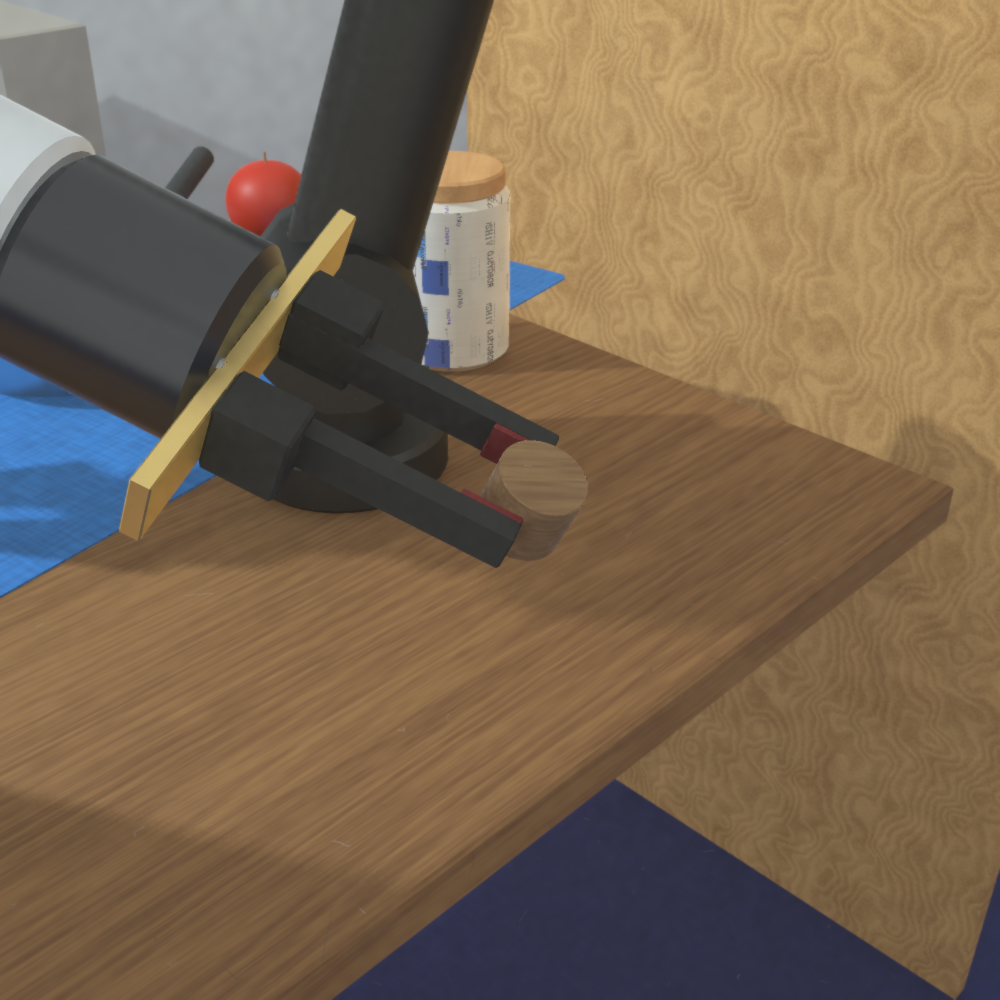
Q: Judge whether the cylinder at 537,495 lies more than 77 centimetres away from the camera.
A: no
Q: Tell me the distance from the viewpoint to pixel 350,39. Answer in centimetres.
A: The camera is 69.0 centimetres from pixel 350,39.
Q: How far apart, point to point, are pixel 350,39 and the cylinder at 537,495 (centimetres)?
A: I'd say 42.9 centimetres.
Q: Less than 40 centimetres from the camera: is that where pixel 123,547 is?
A: no
Q: Let me know the depth of the jar at 466,265. Answer in centimetres.
A: Roughly 91.8 centimetres.
Q: In this photo, does pixel 188,173 lie less than 50 centimetres from the point the shot was taken from?
A: no
